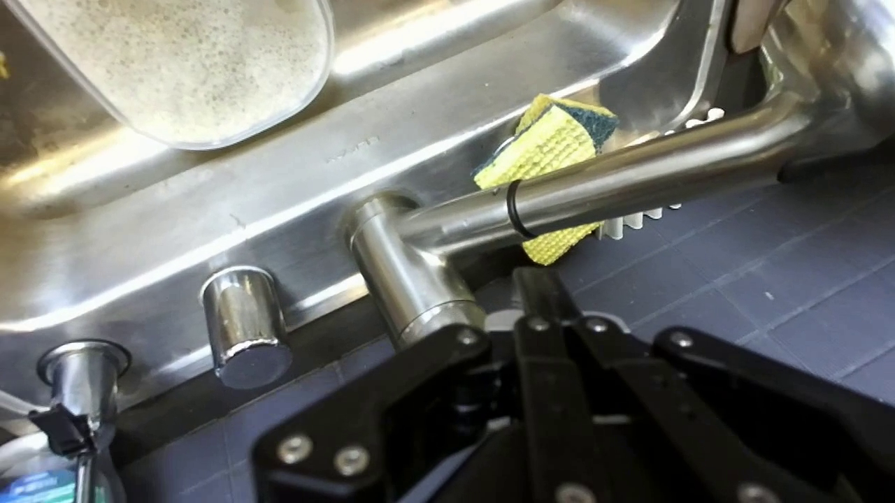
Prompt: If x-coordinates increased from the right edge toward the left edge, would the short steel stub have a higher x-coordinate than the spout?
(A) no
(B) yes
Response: (B) yes

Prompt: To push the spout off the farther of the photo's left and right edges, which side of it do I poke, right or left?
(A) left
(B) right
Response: (B) right

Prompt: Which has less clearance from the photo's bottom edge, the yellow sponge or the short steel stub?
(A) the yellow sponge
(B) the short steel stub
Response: (B) the short steel stub

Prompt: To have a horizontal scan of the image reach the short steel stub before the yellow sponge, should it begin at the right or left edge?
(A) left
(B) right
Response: (A) left

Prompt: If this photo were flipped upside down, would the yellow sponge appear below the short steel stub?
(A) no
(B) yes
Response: (B) yes

